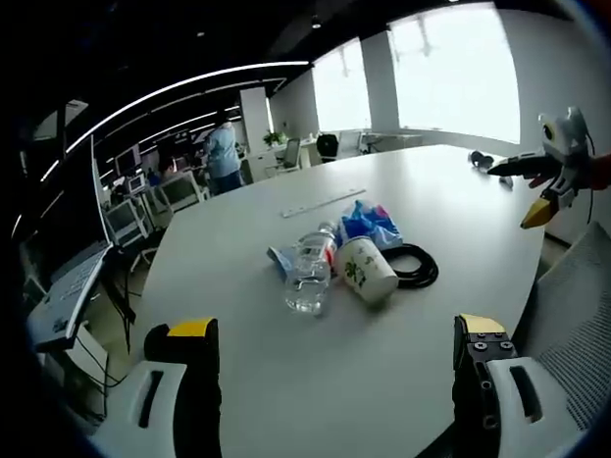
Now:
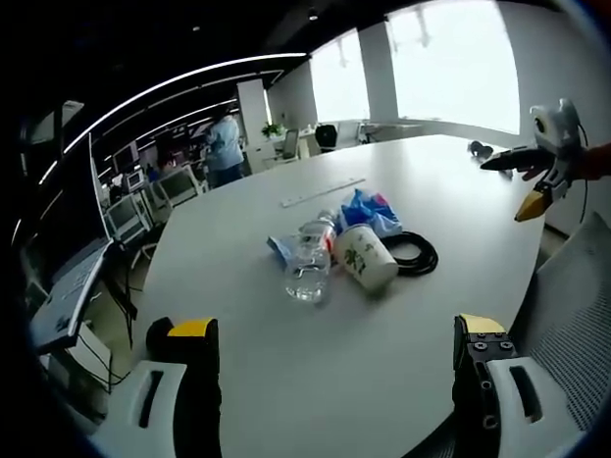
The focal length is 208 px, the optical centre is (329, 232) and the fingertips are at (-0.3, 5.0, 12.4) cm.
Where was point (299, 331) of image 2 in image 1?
[299, 343]
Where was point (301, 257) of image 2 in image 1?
[301, 269]
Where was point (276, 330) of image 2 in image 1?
[275, 341]
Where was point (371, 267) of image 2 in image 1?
[371, 280]
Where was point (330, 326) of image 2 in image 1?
[329, 338]
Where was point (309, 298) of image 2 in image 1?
[309, 310]
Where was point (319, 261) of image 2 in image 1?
[318, 273]
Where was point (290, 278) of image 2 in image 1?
[290, 289]
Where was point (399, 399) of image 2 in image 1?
[398, 410]
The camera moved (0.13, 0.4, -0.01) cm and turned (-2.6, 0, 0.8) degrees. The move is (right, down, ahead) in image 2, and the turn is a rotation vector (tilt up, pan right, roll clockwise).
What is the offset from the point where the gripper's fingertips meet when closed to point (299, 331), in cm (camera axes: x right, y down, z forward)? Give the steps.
Match in image 1: (299, 343)
Lens distortion: too large to triangulate
Depth by eye ≈ 24.0 cm
Right of the camera ≈ -3.8 cm
Down from the camera ≈ 12.6 cm
Offset = (right, down, depth) - fingertips = (-3.8, 12.6, 24.0) - (-0.3, 5.0, 12.4) = (-3.5, 7.6, 11.6) cm
If I closed now, would that point be between the fingertips? no
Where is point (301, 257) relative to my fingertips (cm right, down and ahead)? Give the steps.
Match in image 1: (301, 269)
Lens distortion: small
Corrected for the turn = (301, 269) rotated by (2.6, 0, -0.8) degrees = (302, 260)
Disparity in y = 260 - 257 = 3 px, too small to triangulate
Depth by eye ≈ 29.8 cm
Right of the camera = (x - centre x) * depth / focal length = (301 - 329) * 29.8 / 208 = -4.0 cm
Down from the camera = (y - centre y) * depth / focal length = (257 - 232) * 29.8 / 208 = 3.6 cm
Offset = (right, down, depth) - fingertips = (-4.0, 3.6, 29.8) - (-0.3, 5.0, 12.4) = (-3.7, -1.4, 17.4) cm
If I closed now, would that point be between the fingertips? no
